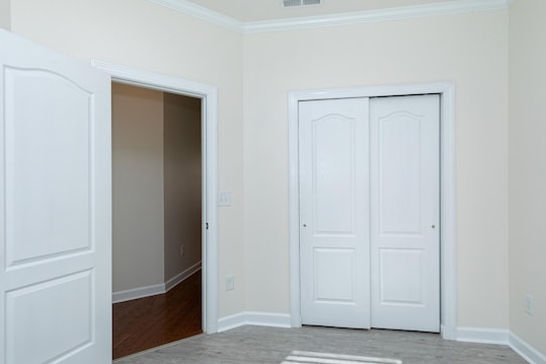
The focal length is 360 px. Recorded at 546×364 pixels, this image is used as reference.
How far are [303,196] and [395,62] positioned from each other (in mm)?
1368

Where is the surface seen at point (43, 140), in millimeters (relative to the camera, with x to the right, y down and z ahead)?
(-1270, -229, 1962)

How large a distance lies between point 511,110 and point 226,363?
2.86 m

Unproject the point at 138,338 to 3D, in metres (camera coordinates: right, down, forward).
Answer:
(-1.12, 1.29, 2.93)

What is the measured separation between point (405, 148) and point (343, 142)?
52cm

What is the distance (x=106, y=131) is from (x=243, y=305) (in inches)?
75.4

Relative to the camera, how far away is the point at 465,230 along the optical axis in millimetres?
2992

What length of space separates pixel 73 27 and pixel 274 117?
66.0 inches

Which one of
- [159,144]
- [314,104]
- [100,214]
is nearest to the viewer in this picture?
[100,214]

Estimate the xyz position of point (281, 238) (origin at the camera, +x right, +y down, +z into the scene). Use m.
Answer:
(0.07, 0.51, 3.27)

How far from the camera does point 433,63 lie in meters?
3.07

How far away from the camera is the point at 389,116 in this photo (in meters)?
3.20

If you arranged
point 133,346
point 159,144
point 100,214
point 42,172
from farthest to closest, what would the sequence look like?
point 159,144 → point 133,346 → point 100,214 → point 42,172

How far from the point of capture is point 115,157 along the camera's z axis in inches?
154

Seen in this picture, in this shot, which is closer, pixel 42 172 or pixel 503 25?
pixel 42 172

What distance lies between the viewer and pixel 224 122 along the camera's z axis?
3.21 metres

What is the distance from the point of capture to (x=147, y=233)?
4147mm

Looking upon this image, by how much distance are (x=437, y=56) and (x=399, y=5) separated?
51 cm

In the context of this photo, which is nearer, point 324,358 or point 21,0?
point 21,0

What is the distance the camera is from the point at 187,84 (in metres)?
2.97

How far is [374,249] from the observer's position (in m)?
3.20

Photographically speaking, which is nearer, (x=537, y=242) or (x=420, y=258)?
(x=537, y=242)

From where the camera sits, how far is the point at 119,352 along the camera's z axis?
2.67 metres
